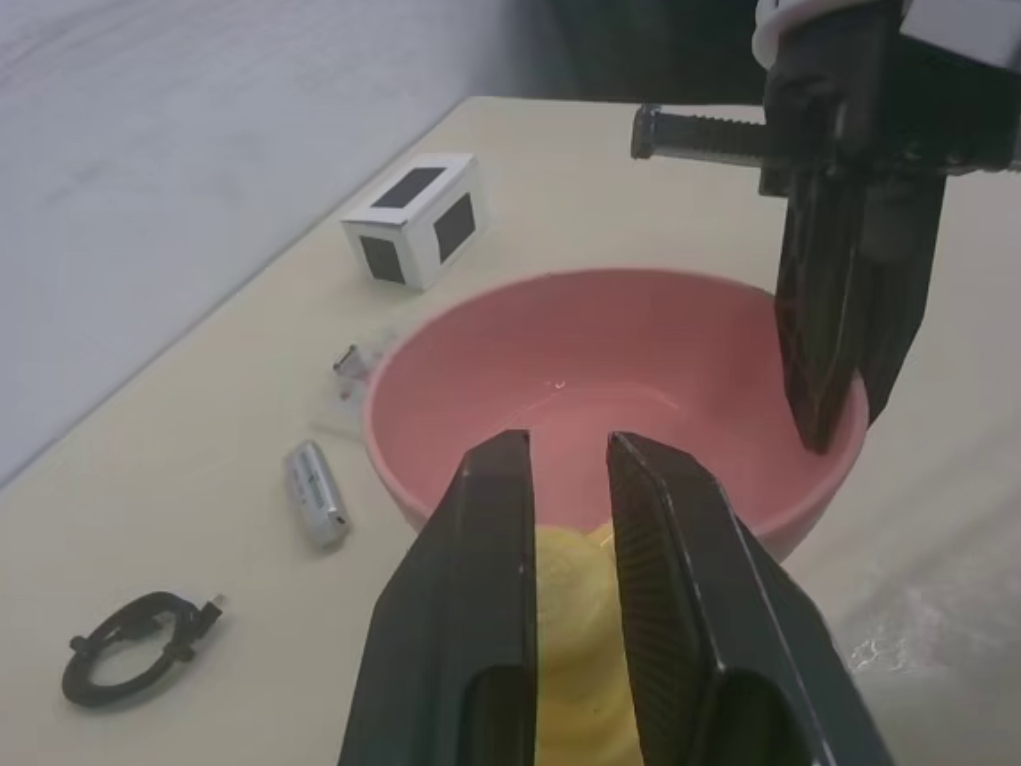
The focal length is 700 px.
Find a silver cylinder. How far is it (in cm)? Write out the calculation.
Pixel: (318, 492)
Edges: (293, 505), (338, 488)
Span in pixels = √((338 − 293)² + (505 − 488)²) = 48 px
True span ≈ 2.8 cm
Depth = focal length × true span / span in pixels = 700 × 2.8 / 48 = 40.8 cm
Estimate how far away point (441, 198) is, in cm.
54.0
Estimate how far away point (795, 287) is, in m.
0.191
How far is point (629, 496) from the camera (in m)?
0.086
